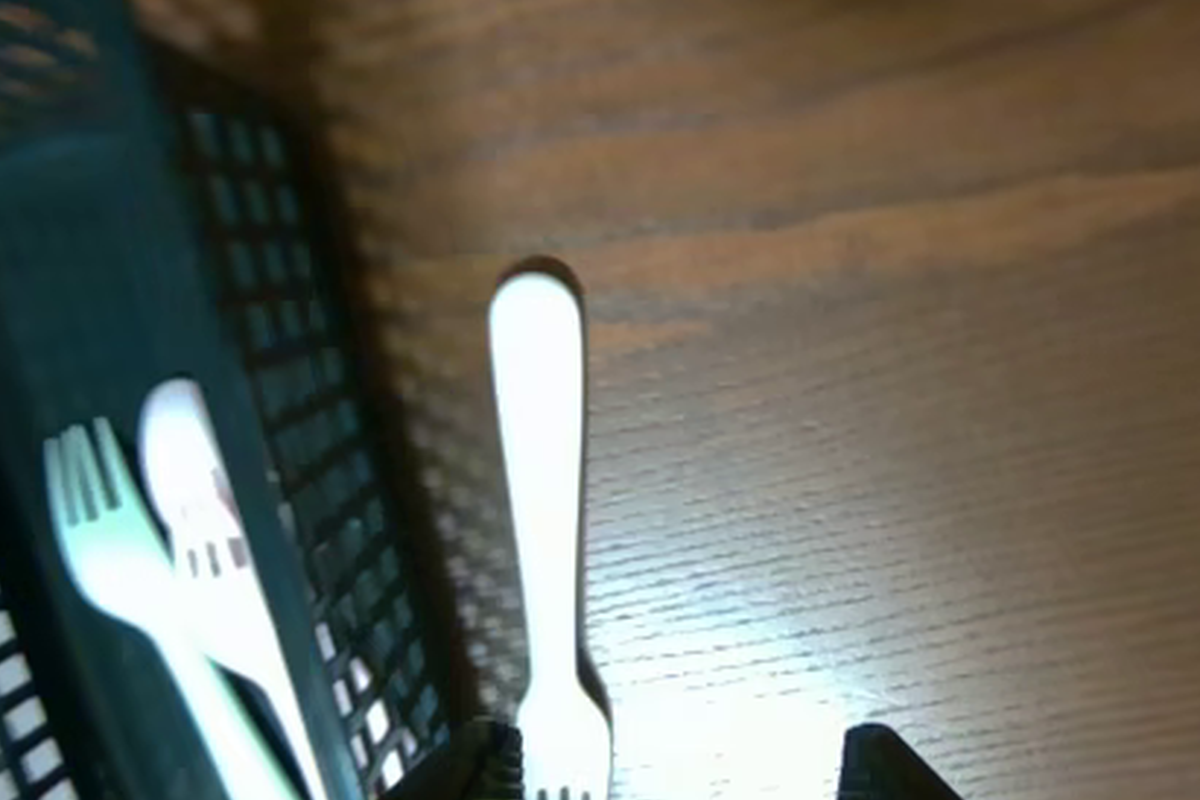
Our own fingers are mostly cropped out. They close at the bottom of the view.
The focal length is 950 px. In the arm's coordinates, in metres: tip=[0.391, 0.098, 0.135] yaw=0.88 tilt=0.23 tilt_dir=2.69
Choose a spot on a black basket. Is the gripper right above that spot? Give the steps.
Black basket: pixel (4, 272)
Spot straight below the gripper: (709, 467)
Error right in the image ≈ -0.174 m
Error up in the image ≈ 0.048 m
Image right, in the arm's axes = (cos(yaw), sin(yaw)) = (cos(0.88), sin(0.88)) = (0.637, 0.771)
Image up, in the arm's axes = (-sin(yaw), cos(yaw)) = (-0.771, 0.637)
Move = error right * image right + error up * image up = -0.174 * (0.637, 0.771) + 0.048 * (-0.771, 0.637) = (-0.148, -0.104) m
Goal = tip + move = (0.391, 0.098) + (-0.148, -0.104) = (0.243, -0.006) m
Distance to move = sqrt((-0.148)^2 + (-0.104)^2) = 0.181 m
Lined up (within 0.02 m)? 0.181 >= 0.02, so no
